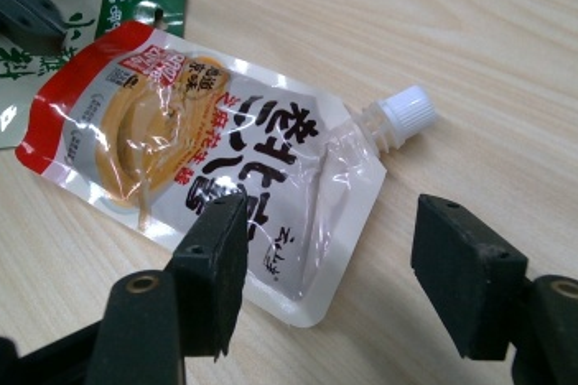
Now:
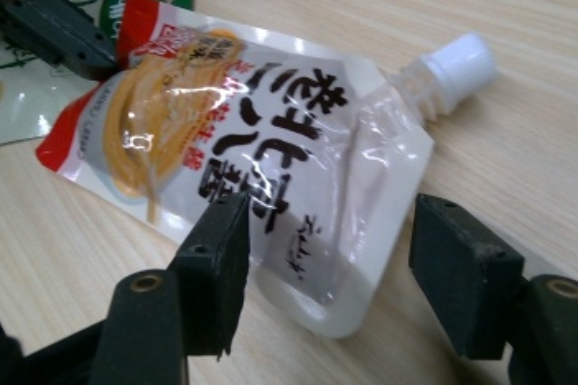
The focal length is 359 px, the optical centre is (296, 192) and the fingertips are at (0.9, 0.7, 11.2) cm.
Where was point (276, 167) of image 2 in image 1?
[258, 186]
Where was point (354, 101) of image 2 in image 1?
[324, 132]
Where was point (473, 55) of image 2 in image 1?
[418, 102]
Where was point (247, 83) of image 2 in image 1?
[235, 115]
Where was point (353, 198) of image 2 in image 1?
[320, 214]
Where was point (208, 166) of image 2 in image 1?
[195, 182]
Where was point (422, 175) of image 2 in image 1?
[377, 196]
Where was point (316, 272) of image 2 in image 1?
[290, 274]
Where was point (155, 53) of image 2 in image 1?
[150, 76]
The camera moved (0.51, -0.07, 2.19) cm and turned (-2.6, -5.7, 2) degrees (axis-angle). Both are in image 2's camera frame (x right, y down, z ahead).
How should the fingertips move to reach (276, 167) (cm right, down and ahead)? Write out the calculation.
Same point in image 1: (258, 186)
Lens distortion: small
Corrected for the turn = (258, 186) rotated by (2.6, 5.7, -2) degrees = (293, 170)
Parallax in x = 293 - 276 = 17 px
Pixels from centre = 293 - 296 = -3 px
Depth = (focal length × move right - pixels from centre × move ahead) / parallax = (359 × 0.51 - (-3) × 2.19) / 17 = (183.09 - (-6.57)) / 17 = 189.66 / 17 = 11.2 cm
Right of the camera = (x - centre x) × depth / focal length = (276 - 296) × 11.2 / 359 = -0.6 cm
Down from the camera = (y - centre y) × depth / focal length = (167 - 192) × 11.2 / 359 = -0.8 cm
From the fingertips = (right, down, depth) - fingertips = (-0.6, -0.8, 11.2) - (0.9, 0.7, 11.2) = (-1.5, -1.5, 0.0) cm
Between the fingers? maybe
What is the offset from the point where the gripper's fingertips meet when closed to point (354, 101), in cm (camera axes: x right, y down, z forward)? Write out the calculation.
Same point in image 1: (324, 132)
Lens distortion: small
Corrected for the turn = (324, 132) rotated by (2.6, 5.7, -2) degrees = (358, 113)
Parallax in y = 113 - 101 = 12 px
Pixels from centre = 113 - 192 = -79 px
Depth = (focal length × move down - pixels from centre × move ahead) / parallax = (359 × (-0.07) - (-79) × 2.19) / 12 = (-25.13 - (-173.01)) / 12 = 147.88 / 12 = 12.3 cm
Right of the camera = (x - centre x) × depth / focal length = (354 - 296) × 12.3 / 359 = 2.0 cm
Down from the camera = (y - centre y) × depth / focal length = (101 - 192) × 12.3 / 359 = -3.1 cm
From the fingertips = (right, down, depth) - fingertips = (2.0, -3.1, 12.3) - (0.9, 0.7, 11.2) = (1.1, -3.8, 1.1) cm
Between the fingers? no
